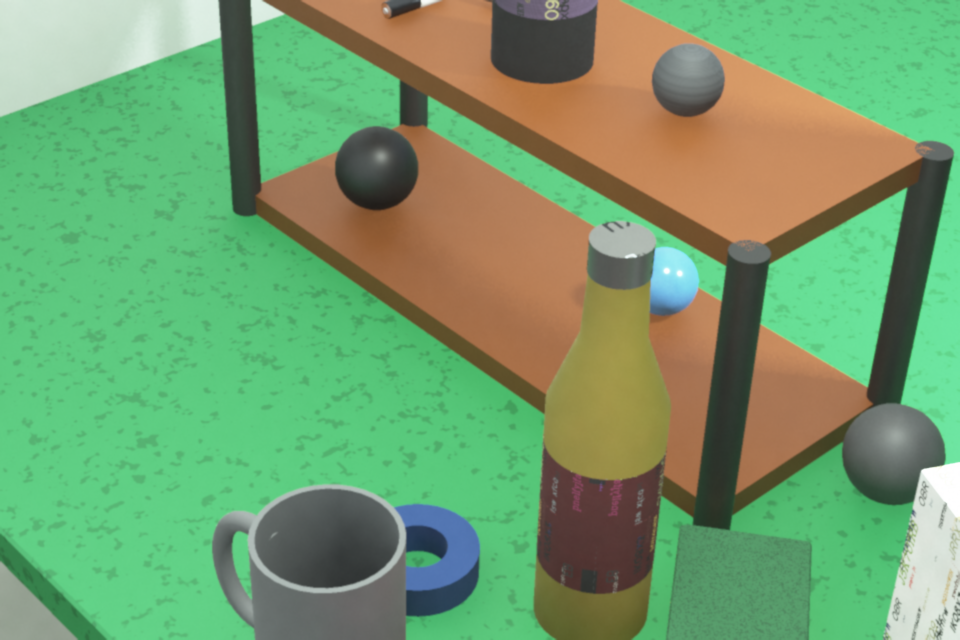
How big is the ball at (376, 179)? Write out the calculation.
Real size ≈ 5.5 cm
Opposite edges: (376, 126), (376, 209)
Apparent size = 209 - 126 = 83 px
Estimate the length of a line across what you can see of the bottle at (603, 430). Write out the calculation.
Real size ≈ 5.8 cm
Opposite edges: (544, 427), (667, 435)
Apparent size = √((667 - 544)² + (435 - 427)²) = 123 px
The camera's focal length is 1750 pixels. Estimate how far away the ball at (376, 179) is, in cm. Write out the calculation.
Depth = focal length · real size / apparent size = 1750 · 5.5 / 83 = 116.0 cm
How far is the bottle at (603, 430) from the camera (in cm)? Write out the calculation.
Depth = focal length · real size / apparent size = 1750 · 5.8 / 123 = 82.5 cm
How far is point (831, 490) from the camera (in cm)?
99.8
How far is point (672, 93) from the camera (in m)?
0.945
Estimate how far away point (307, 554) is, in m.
0.850
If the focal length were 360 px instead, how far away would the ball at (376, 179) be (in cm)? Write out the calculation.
Depth = focal length · real size / apparent size = 360 · 5.5 / 83 = 23.9 cm
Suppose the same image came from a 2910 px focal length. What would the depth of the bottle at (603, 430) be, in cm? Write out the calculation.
Depth = focal length · real size / apparent size = 2910 · 5.8 / 123 = 137.2 cm
